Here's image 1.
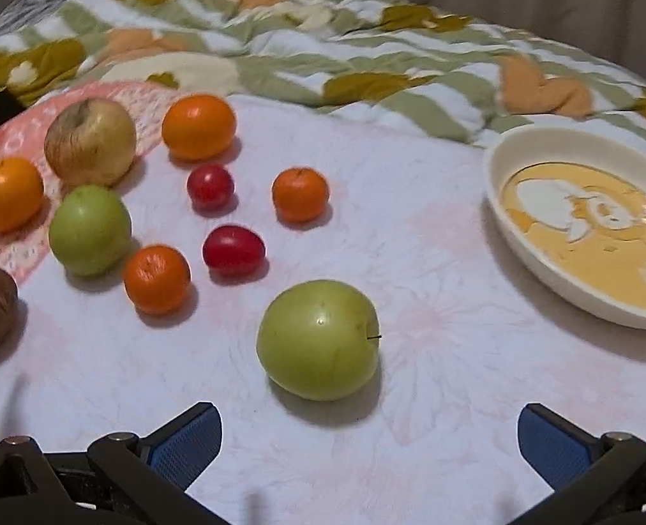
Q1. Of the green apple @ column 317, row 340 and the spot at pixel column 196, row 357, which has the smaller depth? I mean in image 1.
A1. The green apple @ column 317, row 340 is in front.

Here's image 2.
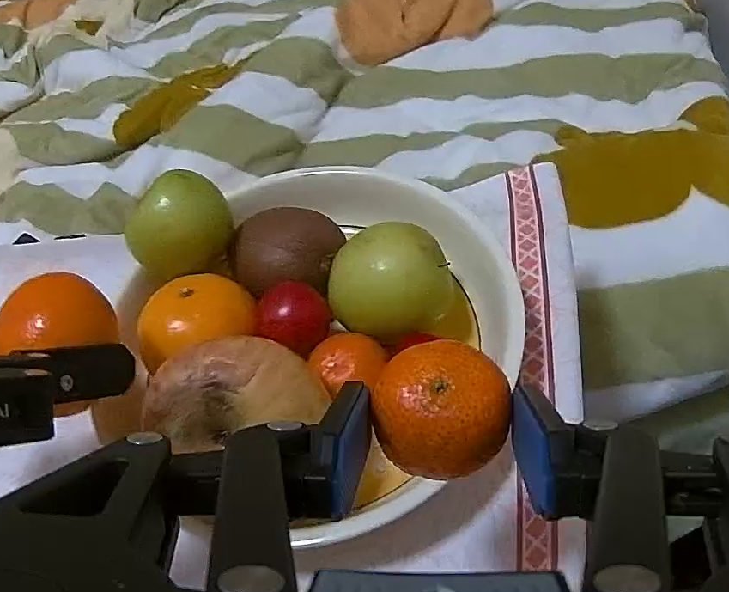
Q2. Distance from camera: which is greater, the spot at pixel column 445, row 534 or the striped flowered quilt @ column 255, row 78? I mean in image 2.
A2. I'd go with the striped flowered quilt @ column 255, row 78.

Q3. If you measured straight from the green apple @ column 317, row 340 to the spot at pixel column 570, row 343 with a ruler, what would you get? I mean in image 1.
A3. My estimate is 6 inches.

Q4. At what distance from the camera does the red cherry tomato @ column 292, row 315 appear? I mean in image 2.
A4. The red cherry tomato @ column 292, row 315 sits about 11 inches away.

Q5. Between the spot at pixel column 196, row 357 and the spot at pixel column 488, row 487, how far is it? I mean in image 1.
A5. About 6 inches.

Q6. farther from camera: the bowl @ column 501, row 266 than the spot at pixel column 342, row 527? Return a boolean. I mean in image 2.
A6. True

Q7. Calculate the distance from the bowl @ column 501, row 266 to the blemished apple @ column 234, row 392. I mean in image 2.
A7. About 5 inches.

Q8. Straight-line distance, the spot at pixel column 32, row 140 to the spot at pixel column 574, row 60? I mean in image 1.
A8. 45 inches or so.

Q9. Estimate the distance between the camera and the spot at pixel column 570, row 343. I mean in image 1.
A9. That's 9 inches.

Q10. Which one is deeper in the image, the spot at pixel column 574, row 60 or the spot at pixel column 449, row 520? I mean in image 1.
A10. The spot at pixel column 574, row 60, by depth.

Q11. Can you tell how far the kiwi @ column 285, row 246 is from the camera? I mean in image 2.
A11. Maybe 12 inches.

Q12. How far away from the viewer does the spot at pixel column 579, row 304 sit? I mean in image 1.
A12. It's roughly 9 inches from the lens.

